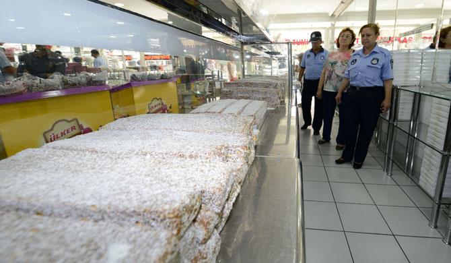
The longest visible dimension of the person behind counter at pixel (365, 94) is 1.5 meters.
Between the floor tile at pixel (407, 222) and the person behind counter at pixel (365, 94), the one that lies farther from the camera is the person behind counter.
The picture puts the dark uniform trousers at pixel (363, 116) at a depth of 3.2 meters.
The true length of the floor tile at pixel (407, 222), not its pixel size, is 0.6 meters.
The person behind counter at pixel (365, 94) measures 0.5 meters across.
For the dark uniform trousers at pixel (363, 116), the width is 0.3 meters.
